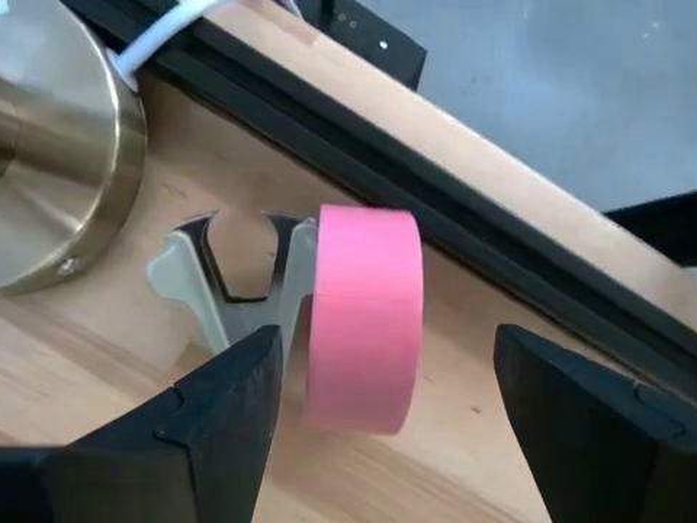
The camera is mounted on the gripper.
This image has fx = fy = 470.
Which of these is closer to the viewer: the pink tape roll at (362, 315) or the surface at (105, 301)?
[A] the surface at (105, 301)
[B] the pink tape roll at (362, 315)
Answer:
[B]
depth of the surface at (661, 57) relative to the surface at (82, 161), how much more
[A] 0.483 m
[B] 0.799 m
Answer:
[B]
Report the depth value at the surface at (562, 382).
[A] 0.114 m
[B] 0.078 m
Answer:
[B]
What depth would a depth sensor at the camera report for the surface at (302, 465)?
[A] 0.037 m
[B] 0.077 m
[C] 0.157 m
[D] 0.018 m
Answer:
[C]
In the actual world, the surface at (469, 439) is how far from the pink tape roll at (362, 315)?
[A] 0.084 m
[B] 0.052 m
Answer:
[A]
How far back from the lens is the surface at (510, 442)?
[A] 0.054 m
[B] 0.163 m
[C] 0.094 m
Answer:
[B]
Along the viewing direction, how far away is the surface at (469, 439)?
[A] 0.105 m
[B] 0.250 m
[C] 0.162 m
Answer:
[C]
